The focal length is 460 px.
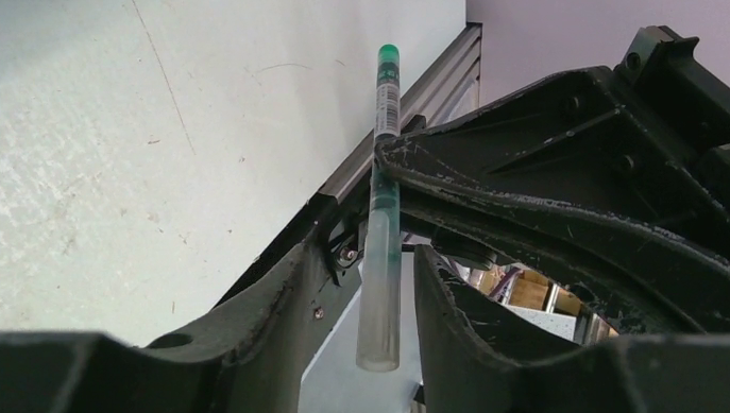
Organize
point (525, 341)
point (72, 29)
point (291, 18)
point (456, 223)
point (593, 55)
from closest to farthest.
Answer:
point (525, 341) → point (456, 223) → point (72, 29) → point (291, 18) → point (593, 55)

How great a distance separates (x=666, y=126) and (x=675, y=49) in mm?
27

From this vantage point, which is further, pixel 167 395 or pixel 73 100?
pixel 73 100

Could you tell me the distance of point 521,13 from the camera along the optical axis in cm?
58.2

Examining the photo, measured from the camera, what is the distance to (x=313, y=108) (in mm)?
328

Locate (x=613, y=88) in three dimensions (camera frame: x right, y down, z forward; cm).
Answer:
(8.2, -3.9, 14.9)

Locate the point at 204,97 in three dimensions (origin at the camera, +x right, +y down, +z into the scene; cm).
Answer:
(-8.4, -5.8, 23.9)

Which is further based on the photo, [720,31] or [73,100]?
[720,31]

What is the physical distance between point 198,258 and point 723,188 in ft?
0.80

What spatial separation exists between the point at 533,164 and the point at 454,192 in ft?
0.10

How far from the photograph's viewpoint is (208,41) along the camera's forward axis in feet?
0.76

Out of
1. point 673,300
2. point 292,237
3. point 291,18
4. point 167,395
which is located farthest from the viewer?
point 292,237

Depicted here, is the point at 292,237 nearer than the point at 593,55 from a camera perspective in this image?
Yes

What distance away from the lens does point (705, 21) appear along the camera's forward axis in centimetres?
49.6

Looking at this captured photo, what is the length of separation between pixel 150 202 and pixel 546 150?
183 mm

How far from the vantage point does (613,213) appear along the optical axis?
0.13 meters

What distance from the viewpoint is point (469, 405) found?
64 millimetres

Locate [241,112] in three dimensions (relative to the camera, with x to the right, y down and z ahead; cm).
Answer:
(-7.2, -5.5, 26.6)

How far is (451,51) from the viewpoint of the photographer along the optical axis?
0.57m

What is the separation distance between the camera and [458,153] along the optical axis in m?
0.15

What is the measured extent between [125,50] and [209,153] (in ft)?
0.23

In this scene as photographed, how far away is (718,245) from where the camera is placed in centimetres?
12.2

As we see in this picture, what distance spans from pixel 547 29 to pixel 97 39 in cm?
54.8
